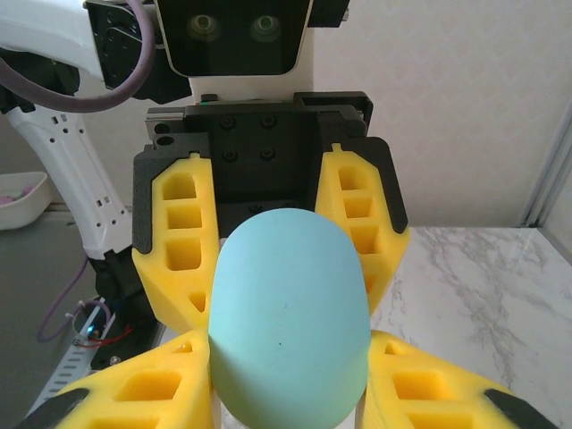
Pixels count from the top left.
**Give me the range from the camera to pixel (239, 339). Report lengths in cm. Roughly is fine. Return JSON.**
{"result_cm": 8}

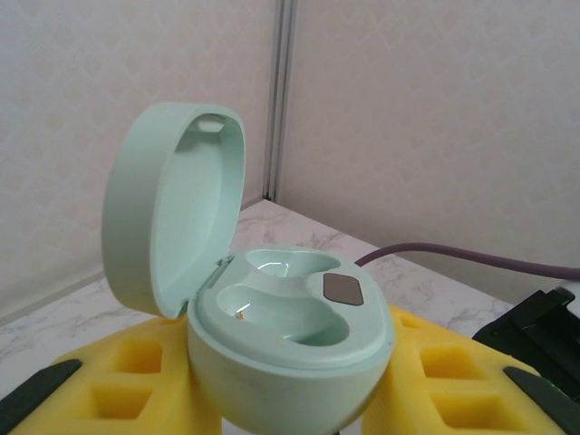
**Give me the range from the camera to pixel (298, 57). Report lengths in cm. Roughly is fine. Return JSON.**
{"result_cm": 81}

